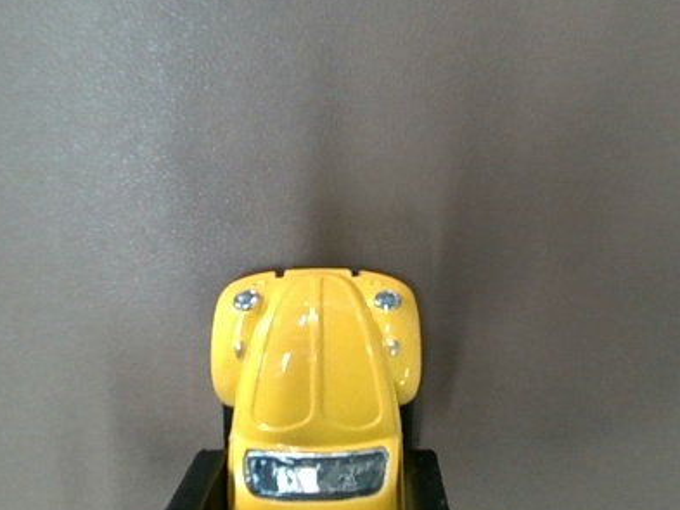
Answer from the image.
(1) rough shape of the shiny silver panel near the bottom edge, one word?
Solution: rectangular
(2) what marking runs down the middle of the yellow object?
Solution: a straight lengthwise line
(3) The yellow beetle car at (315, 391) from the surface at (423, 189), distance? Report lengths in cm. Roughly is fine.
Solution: 5
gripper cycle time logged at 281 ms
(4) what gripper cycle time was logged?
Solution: 281 ms
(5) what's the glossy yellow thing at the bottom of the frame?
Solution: a toy car
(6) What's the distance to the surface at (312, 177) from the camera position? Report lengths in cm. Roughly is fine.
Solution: 16
